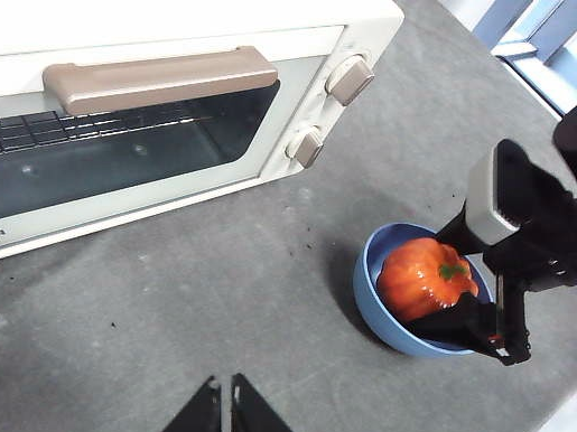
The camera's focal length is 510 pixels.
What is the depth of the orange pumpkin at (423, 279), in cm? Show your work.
True size ≈ 6.8 cm
Edge pixels: (408, 240), (436, 310)
Size in the image = √((436 − 408)² + (310 − 240)²) = 75 px
Depth = focal length × true size / size in the image = 510 × 6.8 / 75 = 46.2 cm
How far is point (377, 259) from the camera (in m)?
0.49
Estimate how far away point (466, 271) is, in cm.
44.1
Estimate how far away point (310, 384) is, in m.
0.43
